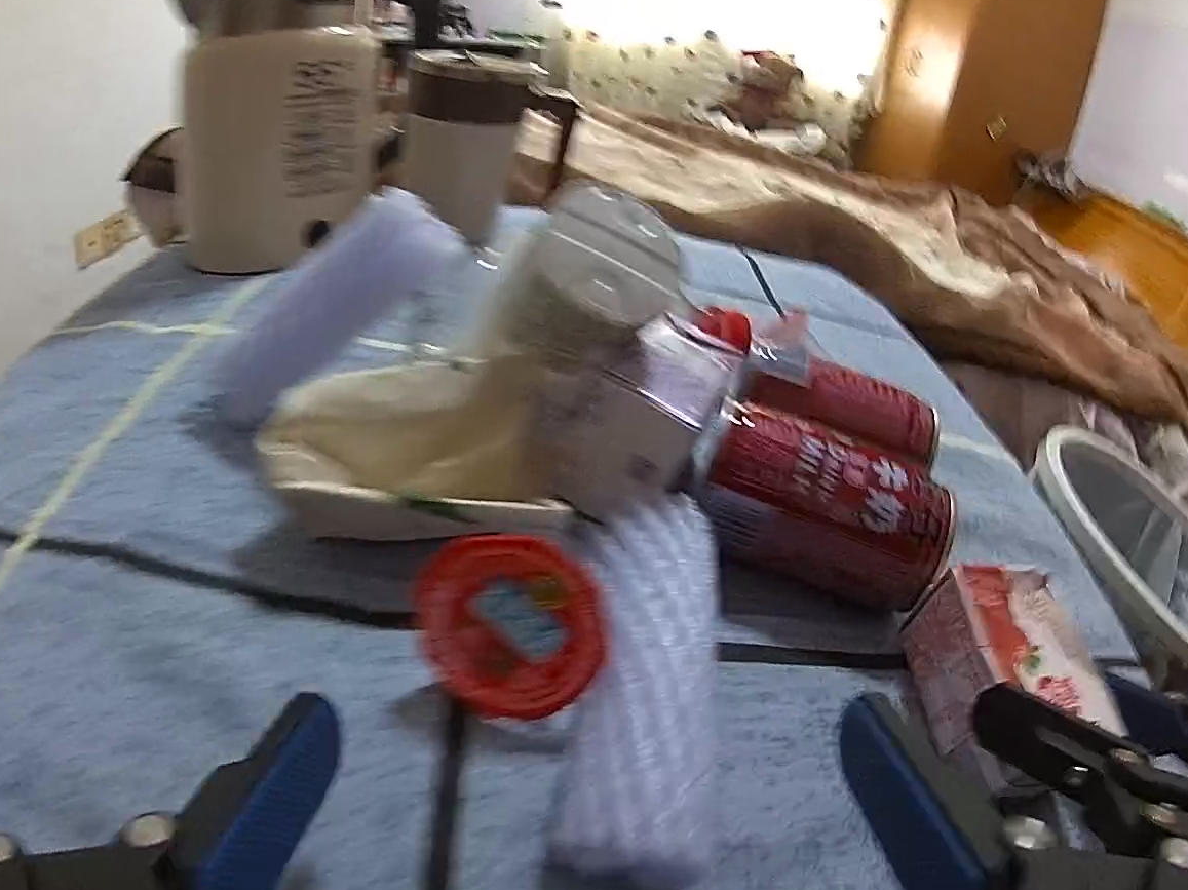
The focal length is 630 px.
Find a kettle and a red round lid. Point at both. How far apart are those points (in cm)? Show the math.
Kettle: pixel (278, 152), depth: about 29.7 cm
Red round lid: pixel (506, 611), depth: about 14.2 cm
Difference in the image plane: about 29.0 cm
Depth difference = 29.7 - 14.2 = 15.5 cm
Distance = sqrt(difference in the image plane^2 + depth difference^2) = sqrt(29.0^2 + 15.5^2) = 32.9 cm
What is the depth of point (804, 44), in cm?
201.9
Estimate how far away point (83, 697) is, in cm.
12.5
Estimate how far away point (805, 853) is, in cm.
13.6
